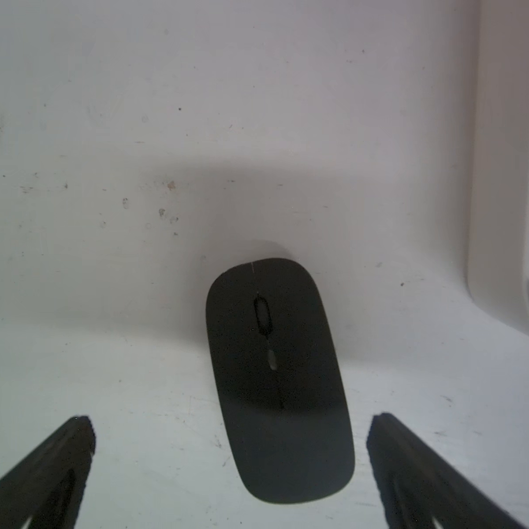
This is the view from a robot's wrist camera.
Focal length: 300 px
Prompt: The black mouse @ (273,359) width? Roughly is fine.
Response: About 6cm.

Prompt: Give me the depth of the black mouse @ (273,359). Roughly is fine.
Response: Approximately 14cm.

